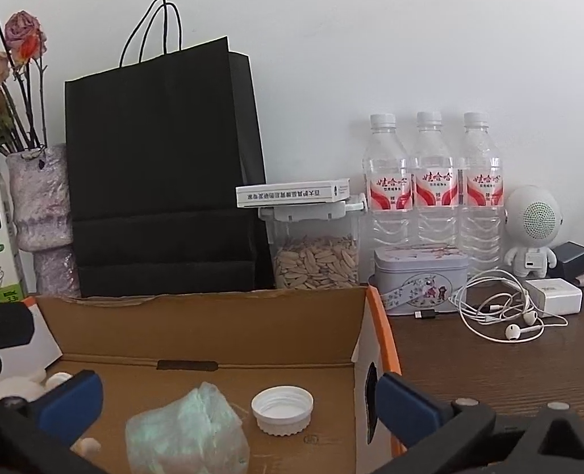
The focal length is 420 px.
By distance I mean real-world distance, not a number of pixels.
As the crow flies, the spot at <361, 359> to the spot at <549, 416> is 24 centimeters.
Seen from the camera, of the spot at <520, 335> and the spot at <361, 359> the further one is the spot at <520, 335>.
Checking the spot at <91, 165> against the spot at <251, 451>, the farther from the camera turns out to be the spot at <91, 165>.
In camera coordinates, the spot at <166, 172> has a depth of 49 centimeters.
